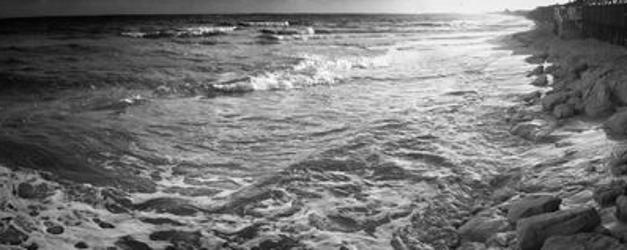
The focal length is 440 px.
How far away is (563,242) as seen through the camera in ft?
13.3

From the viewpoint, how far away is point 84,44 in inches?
1366

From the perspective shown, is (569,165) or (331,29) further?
(331,29)

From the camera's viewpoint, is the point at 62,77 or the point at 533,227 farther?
the point at 62,77

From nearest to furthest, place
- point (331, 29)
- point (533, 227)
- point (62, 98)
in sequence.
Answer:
point (533, 227), point (62, 98), point (331, 29)

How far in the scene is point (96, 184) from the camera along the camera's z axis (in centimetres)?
775

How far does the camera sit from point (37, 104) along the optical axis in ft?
45.2

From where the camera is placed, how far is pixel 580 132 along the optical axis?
8.20m

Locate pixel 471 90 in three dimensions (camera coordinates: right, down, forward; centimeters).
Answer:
(537, -117, 1428)

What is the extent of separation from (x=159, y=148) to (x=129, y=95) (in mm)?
6557

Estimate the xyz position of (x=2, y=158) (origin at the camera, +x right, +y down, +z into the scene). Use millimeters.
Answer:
(-5491, 563, 8729)

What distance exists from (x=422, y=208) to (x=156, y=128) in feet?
24.1

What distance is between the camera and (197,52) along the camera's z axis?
29157 mm

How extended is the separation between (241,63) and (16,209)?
17446mm

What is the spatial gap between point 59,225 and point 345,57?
22.0 meters

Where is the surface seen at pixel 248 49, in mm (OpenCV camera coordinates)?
(-4499, -5441, 32074)

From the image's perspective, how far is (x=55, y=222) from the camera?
6.48 meters

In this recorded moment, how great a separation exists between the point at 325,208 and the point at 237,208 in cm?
127

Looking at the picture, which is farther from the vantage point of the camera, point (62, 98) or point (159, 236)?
point (62, 98)

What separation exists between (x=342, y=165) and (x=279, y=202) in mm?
1648

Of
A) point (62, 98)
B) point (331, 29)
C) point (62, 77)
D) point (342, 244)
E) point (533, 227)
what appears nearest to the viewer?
point (533, 227)

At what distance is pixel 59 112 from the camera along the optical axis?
12.6 metres

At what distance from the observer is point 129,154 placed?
913cm
